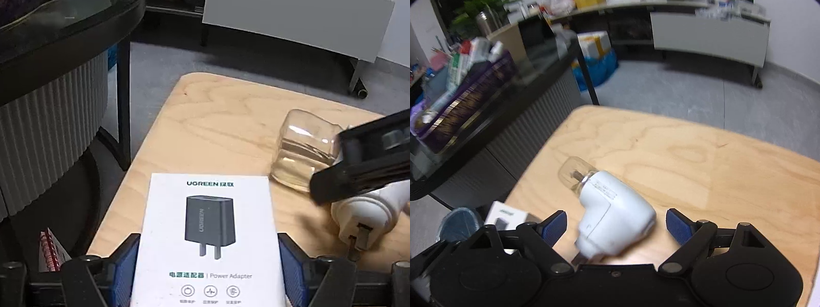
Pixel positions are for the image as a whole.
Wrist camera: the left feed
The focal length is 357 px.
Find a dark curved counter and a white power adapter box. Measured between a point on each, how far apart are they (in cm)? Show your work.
Dark curved counter: pixel (21, 42), depth: about 25.5 cm
White power adapter box: pixel (208, 244), depth: about 13.5 cm
Offset across the image: about 20.5 cm
Depth offset = 25.5 - 13.5 = 12.0 cm
Straight-line distance = sqrt(offset across the image^2 + depth offset^2) = sqrt(20.5^2 + 12.0^2) = 23.8 cm
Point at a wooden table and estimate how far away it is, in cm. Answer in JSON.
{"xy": [224, 117], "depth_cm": 30.6}
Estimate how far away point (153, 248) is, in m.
0.133
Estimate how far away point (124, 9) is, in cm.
34.9
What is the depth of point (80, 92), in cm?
42.7
